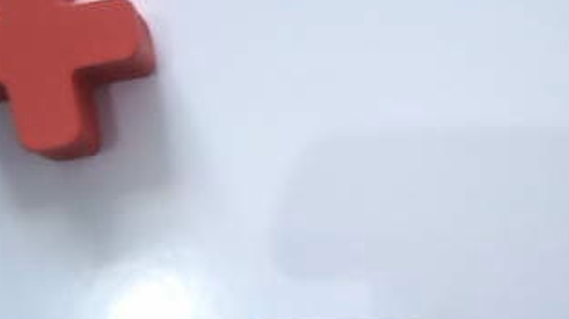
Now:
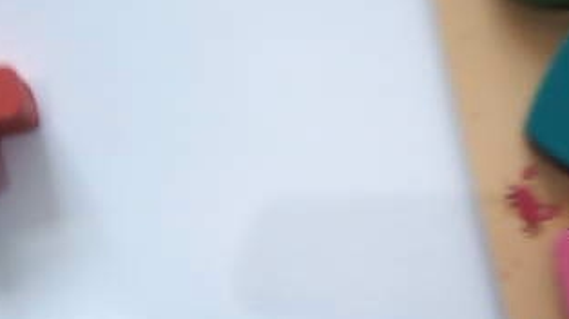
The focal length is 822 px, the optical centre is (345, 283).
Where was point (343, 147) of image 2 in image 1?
[513, 115]
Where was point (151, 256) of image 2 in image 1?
[273, 234]
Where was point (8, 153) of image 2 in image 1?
[118, 101]
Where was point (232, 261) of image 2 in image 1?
[368, 247]
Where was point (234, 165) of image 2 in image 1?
[379, 131]
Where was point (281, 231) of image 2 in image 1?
[430, 213]
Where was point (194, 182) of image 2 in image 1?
[330, 148]
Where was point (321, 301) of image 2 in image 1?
[472, 302]
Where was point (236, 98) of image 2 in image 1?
[387, 49]
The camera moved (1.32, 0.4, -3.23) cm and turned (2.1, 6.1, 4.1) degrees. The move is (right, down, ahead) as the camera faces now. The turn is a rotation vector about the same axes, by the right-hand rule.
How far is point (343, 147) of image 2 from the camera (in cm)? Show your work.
In image 1: (513, 115)
Lens distortion: small
Corrected for the turn = (513, 115) rotated by (-2.1, -6.1, -4.1) degrees = (412, 140)
Shift in x = 412 - 343 = 69 px
Pixels from centre = 412 - 345 = 67 px
Depth = (focal length × move right - pixels from centre × move ahead) / shift = (822 × 1.32 - 67 × (-3.23)) / 69 = (1085.04 - (-216.41)) / 69 = 1301.45 / 69 = 18.9 cm
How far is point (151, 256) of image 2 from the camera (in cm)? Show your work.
In image 1: (273, 234)
Lens distortion: small
Corrected for the turn = (273, 234) rotated by (-2.1, -6.1, -4.1) degrees = (182, 272)
Shift in x = 182 - 151 = 31 px
Pixels from centre = 182 - 345 = -163 px
Depth = (focal length × move right - pixels from centre × move ahead) / shift = (822 × 1.32 - (-163) × (-3.23)) / 31 = (1085.04 - 526.49) / 31 = 558.55 / 31 = 18.0 cm
